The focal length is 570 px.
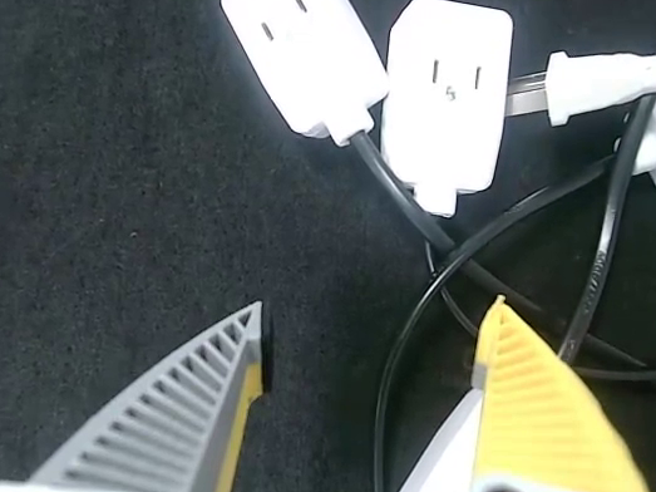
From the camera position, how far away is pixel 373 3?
0.176 metres

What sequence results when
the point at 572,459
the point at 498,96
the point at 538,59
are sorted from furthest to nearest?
the point at 538,59 > the point at 498,96 > the point at 572,459

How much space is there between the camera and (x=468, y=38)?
5.95 inches

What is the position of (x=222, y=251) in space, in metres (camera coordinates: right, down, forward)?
(-0.030, 0.002, 0.163)

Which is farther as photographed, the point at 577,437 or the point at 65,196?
the point at 65,196

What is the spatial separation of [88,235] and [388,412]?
9.8 cm

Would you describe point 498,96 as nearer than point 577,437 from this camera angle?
No

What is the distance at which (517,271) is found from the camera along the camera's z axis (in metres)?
0.165

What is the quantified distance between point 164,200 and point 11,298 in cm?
5.1

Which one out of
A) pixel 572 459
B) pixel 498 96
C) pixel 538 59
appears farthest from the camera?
pixel 538 59

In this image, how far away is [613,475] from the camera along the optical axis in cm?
8.8

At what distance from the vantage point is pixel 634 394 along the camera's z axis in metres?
0.161

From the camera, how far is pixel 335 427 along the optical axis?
0.514 feet

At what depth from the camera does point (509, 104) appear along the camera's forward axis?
15.3cm

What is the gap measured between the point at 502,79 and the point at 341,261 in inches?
2.55

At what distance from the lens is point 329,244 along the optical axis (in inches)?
6.47

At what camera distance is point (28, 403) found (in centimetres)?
15.5

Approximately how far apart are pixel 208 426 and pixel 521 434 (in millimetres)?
51

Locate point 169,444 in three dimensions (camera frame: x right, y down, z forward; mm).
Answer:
(-24, 30, 86)

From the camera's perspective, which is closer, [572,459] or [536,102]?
[572,459]

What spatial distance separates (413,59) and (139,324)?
104 mm

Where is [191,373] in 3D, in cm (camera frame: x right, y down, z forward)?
(-2.4, 2.3, 10.1)

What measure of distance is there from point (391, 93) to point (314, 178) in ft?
0.108
